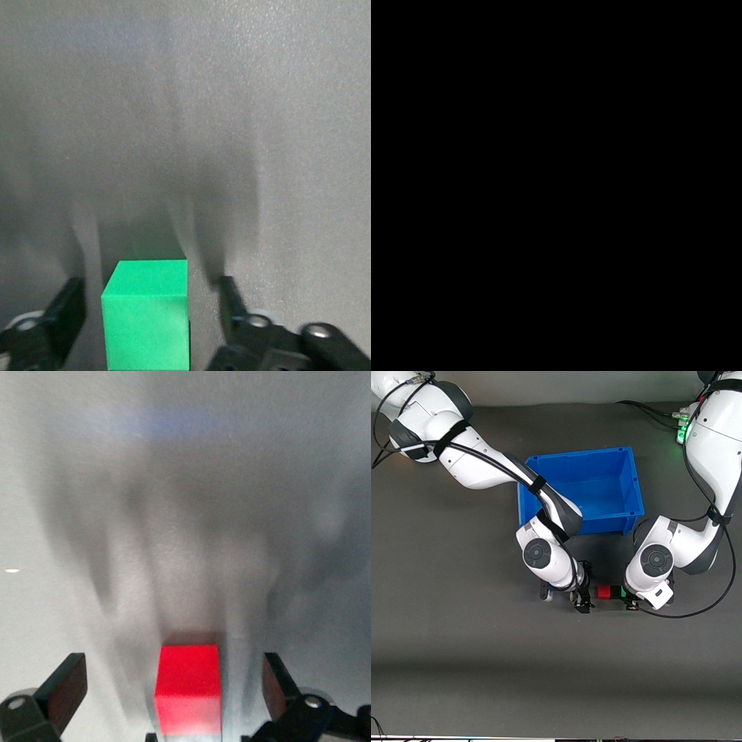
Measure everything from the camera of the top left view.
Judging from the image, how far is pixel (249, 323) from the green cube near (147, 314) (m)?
0.040
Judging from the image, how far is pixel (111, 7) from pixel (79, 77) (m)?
0.034
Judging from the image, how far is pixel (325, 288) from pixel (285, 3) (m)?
0.136
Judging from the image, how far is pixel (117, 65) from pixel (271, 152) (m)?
0.081
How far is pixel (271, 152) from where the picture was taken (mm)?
150
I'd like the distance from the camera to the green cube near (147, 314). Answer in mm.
125
